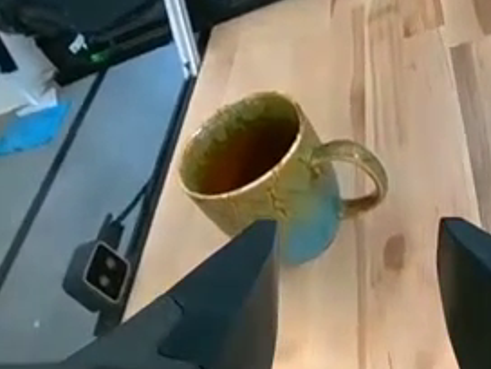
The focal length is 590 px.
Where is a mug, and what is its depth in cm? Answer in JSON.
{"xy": [250, 152], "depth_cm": 47.1}
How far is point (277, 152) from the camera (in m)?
0.47
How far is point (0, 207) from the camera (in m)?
2.56
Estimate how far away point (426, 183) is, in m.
0.47
